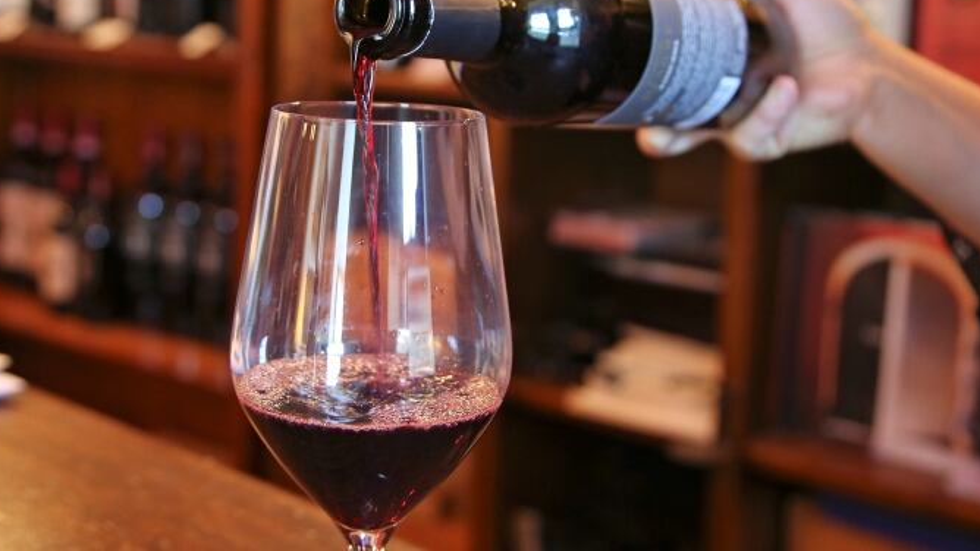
Is the wine bottle @ (x=577, y=34) out past 600 millimetres from the camera? -> yep
In terms of distance from the camera, does the spot at pixel (x=301, y=198) exceed the spot at pixel (x=914, y=85)? -> nope
need distance the spot at pixel (x=914, y=85) to the wine bottle @ (x=577, y=34)
Tell me briefly. -> Approximately 272 millimetres.
I need to know if the spot at pixel (x=367, y=219) is closer than 1400 millimetres to the camera. -> yep
